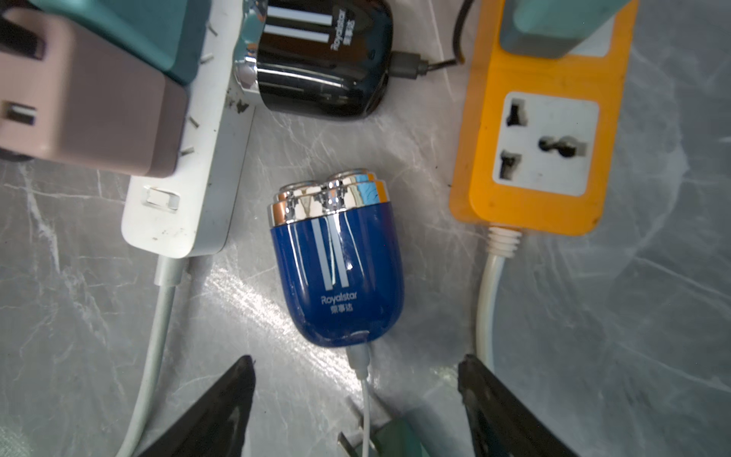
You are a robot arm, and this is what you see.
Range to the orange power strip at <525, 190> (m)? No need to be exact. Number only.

0.10

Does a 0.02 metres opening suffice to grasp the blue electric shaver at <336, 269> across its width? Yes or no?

No

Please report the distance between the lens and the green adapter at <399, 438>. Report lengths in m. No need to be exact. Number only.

0.13

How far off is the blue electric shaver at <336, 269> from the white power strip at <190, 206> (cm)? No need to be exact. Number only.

8

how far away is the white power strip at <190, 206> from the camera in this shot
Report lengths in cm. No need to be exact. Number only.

12

